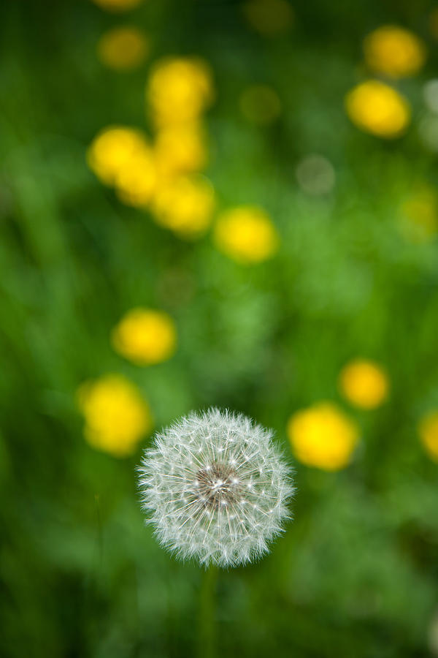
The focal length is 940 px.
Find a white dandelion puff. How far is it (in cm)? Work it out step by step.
Pixel: (215, 488)
Opposite edges: (183, 417), (250, 561)
Size in the image = sqrt((250 - 183)**2 + (561 - 417)**2) = 159 px
Real size ~ 4.1 cm
Distance from the camera = focal length * real size / size in the image = 940 * 4.1 / 159 = 24.2 cm
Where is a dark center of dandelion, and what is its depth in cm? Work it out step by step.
Pixel: (217, 485)
Opposite edges: (214, 463), (221, 506)
Size in the image = sqrt((221 - 214)**2 + (506 - 463)**2) = 44 px
Real size ~ 1.1 cm
Distance from the camera = focal length * real size / size in the image = 940 * 1.1 / 44 = 23.5 cm
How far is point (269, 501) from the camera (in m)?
0.246
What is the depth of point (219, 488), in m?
0.247
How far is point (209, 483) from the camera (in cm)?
24.9
